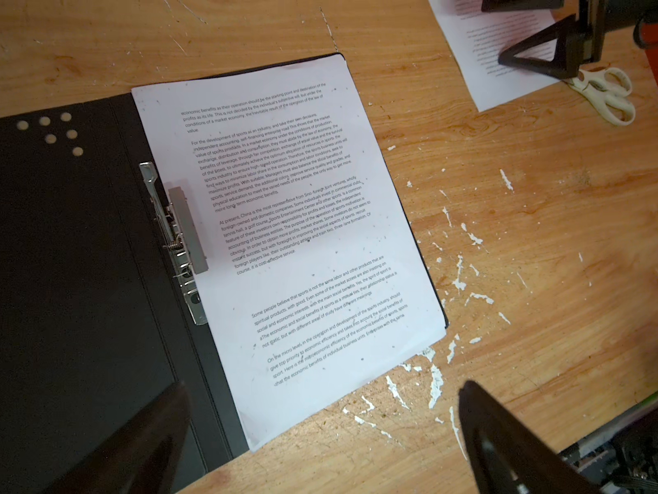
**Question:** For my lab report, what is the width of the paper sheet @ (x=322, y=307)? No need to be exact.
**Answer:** 20 centimetres

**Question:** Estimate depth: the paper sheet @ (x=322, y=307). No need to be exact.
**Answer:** 26 centimetres

